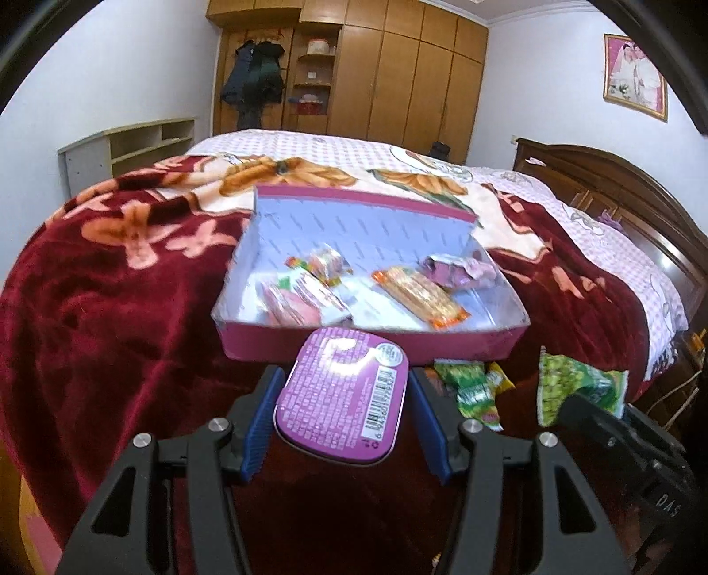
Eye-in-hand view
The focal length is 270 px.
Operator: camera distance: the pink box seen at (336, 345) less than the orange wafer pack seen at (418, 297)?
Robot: yes
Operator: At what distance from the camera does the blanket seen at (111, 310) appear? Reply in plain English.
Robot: From where the picture was taken, the blanket seen at (111, 310) is about 7.3 inches away.
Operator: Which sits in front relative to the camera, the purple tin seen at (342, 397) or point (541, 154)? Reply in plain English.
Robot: Depth-wise, of the purple tin seen at (342, 397) and point (541, 154), the nearer is the purple tin seen at (342, 397).
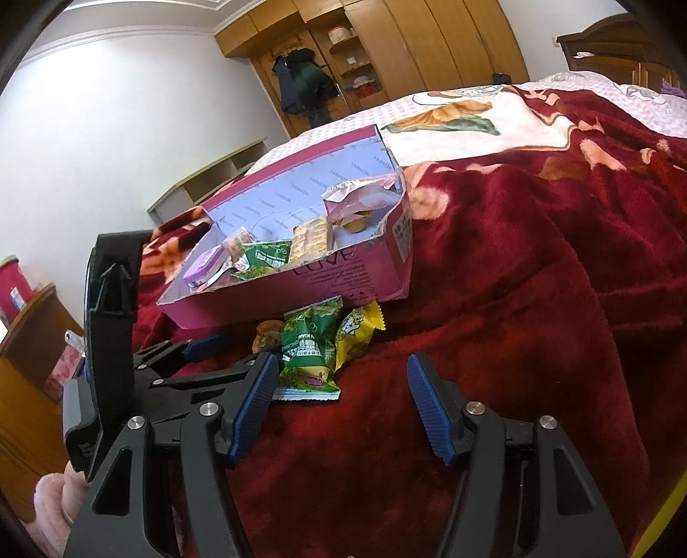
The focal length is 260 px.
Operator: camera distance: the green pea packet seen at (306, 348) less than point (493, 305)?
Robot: no
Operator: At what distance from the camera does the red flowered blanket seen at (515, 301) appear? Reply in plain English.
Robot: From where the picture was taken, the red flowered blanket seen at (515, 301) is about 4.4 inches away.
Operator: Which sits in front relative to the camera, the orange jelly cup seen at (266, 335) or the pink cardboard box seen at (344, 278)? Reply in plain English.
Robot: Depth-wise, of the orange jelly cup seen at (266, 335) and the pink cardboard box seen at (344, 278), the nearer is the pink cardboard box.
